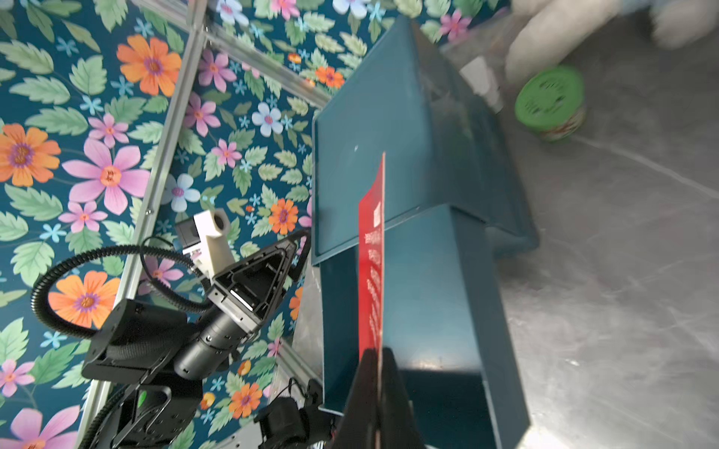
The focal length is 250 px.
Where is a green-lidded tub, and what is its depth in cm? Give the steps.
Location: (550, 109)
Endpoints: (529, 81), (582, 123)
Apparent span = sqrt((582 - 529)**2 + (123 - 81)**2) = 68 px
True span ~ 7.7 cm
Depth = focal length * true span / apparent span = 250 * 7.7 / 68 = 28.3 cm
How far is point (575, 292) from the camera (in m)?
0.285
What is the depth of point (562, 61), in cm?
33.9
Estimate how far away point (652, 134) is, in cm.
26.2
